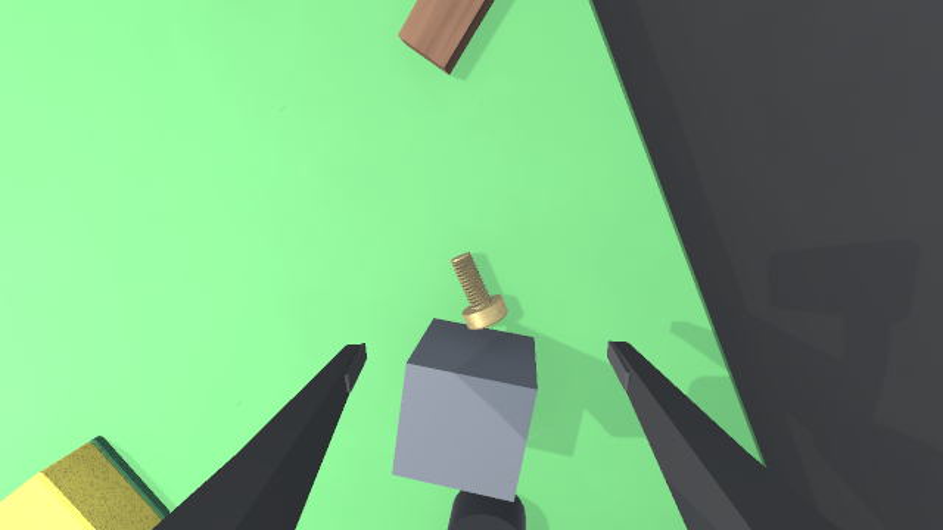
Move the end effector until it points at the cube at pixel (467, 410) — how far in each direction, sideways and vertical? Reply in plain English.
Needs 0.7 centimeters to the left and 4.4 centimeters down to point at the cube at pixel (467, 410).
Move the end effector until it points at the spot at (906, 432) — how far in each direction, sideways and vertical? Reply in plain English.
Needs 23.6 centimeters to the right and 9.1 centimeters down to point at the spot at (906, 432).
Move the end effector until it points at the block at pixel (442, 28) — how far in each direction, sideways and vertical? Reply in plain English.
Needs 2.0 centimeters to the left and 11.2 centimeters up to point at the block at pixel (442, 28).
